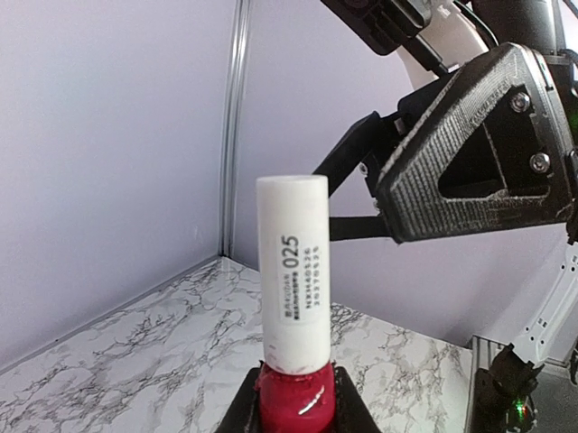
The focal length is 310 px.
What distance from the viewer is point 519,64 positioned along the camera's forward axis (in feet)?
0.234

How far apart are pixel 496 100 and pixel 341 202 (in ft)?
2.047

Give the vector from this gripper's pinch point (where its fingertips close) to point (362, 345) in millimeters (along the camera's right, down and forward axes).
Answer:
(137, 199, 484)

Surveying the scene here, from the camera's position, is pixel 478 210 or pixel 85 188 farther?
pixel 85 188

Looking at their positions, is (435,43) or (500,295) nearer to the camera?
(435,43)

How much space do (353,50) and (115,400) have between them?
80.2cm

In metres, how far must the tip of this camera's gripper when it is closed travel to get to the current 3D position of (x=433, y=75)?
0.152

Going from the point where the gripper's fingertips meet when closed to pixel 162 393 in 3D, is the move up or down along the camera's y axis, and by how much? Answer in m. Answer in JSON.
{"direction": "down", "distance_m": 0.226}

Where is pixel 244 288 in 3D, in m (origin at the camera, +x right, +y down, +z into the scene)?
(-0.123, 0.161, 0.727)

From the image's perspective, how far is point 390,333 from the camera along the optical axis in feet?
2.029

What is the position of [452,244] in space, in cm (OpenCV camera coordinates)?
(34.2, 4.9, 59.9)

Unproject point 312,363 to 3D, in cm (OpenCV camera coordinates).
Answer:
(0.4, 3.2, 6.4)

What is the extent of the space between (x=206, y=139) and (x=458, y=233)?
74.3cm

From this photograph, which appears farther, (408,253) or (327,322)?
(408,253)

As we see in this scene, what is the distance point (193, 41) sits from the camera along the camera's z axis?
23.24 inches

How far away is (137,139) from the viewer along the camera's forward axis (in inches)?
21.93

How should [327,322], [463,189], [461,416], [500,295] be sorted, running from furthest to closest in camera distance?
1. [500,295]
2. [461,416]
3. [463,189]
4. [327,322]

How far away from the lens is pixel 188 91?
2.070 feet

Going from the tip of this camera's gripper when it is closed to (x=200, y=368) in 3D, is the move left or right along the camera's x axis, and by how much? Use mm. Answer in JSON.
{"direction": "left", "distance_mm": 166}

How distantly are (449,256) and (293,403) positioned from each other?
2.116 feet

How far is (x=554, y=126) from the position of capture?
0.073 m

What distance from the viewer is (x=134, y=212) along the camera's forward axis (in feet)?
1.965

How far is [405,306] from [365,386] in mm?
270

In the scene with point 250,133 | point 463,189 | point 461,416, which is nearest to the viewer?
point 463,189

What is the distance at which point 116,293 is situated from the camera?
0.596 metres

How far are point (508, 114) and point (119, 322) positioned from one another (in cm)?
68.1

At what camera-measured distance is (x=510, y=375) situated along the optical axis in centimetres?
35.0
